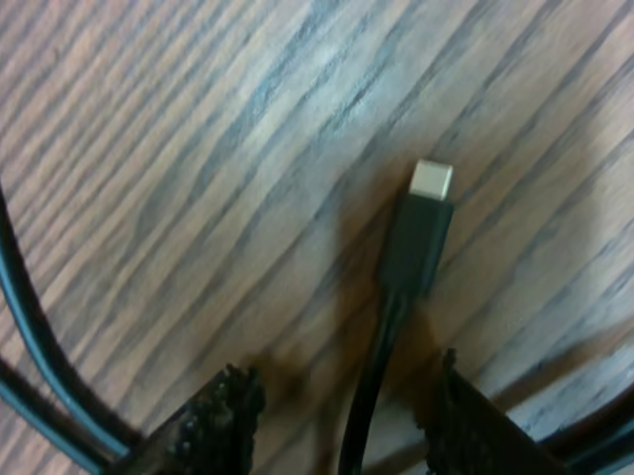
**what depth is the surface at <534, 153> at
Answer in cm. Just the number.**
8.8

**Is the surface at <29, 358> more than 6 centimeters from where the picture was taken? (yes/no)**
yes

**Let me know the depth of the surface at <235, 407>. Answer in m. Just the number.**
0.078

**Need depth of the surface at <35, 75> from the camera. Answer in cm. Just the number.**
10.5

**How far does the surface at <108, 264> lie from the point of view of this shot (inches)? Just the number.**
4.3

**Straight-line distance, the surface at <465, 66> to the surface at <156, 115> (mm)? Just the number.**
70

